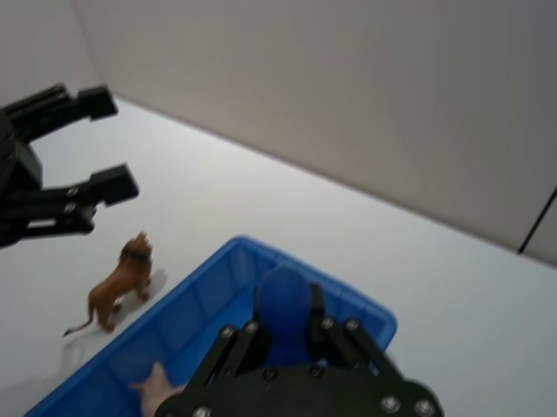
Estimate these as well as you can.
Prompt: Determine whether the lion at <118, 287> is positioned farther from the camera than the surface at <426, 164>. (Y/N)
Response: N.

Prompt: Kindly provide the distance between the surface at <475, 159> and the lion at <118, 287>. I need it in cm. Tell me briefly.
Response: Looks like 42.4 centimetres.

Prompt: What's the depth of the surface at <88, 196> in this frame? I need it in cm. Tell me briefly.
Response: Estimated at 17.3 centimetres.

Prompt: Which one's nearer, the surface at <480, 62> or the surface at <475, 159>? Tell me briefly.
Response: The surface at <480, 62>, by the look of it.

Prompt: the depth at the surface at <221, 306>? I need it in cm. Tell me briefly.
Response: Maybe 36.8 centimetres.

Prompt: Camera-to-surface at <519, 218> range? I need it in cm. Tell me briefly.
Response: Close to 40.0 centimetres.

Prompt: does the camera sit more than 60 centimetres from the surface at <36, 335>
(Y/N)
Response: N.

